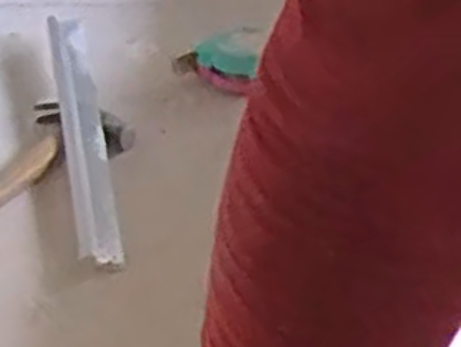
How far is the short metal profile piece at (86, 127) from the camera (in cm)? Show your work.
Endpoints: (67, 20), (103, 268)
Physical span ≈ 24.4 cm
Apparent span = √((103 - 67)² + (268 - 20)²) = 251 px
Focal length ≈ 1000 px
Distance = focal length · physical span / apparent span = 1000 · 24.4 / 251 = 97.2 cm
